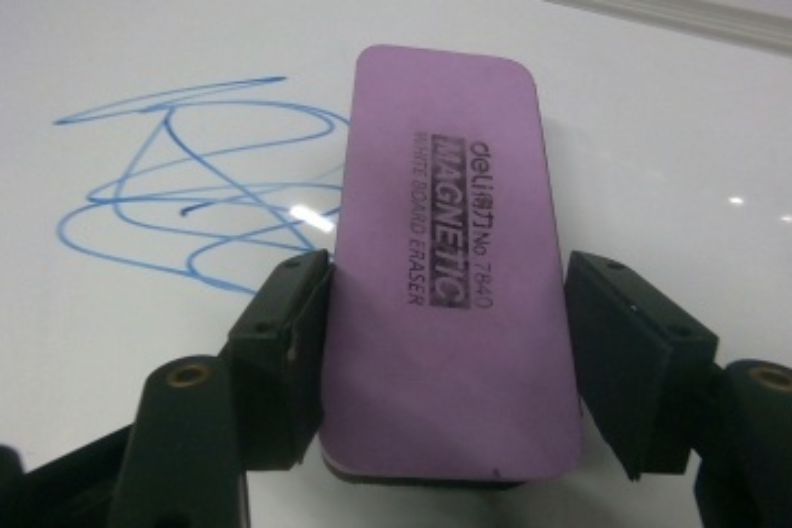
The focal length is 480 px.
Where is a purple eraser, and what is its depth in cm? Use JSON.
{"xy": [449, 397], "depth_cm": 8.5}
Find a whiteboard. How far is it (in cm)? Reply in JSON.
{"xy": [106, 247], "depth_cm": 15.8}
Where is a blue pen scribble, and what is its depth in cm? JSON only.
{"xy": [194, 203], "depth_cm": 16.2}
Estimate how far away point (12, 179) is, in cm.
17.9
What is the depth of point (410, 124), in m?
0.116
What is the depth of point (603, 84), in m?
0.166
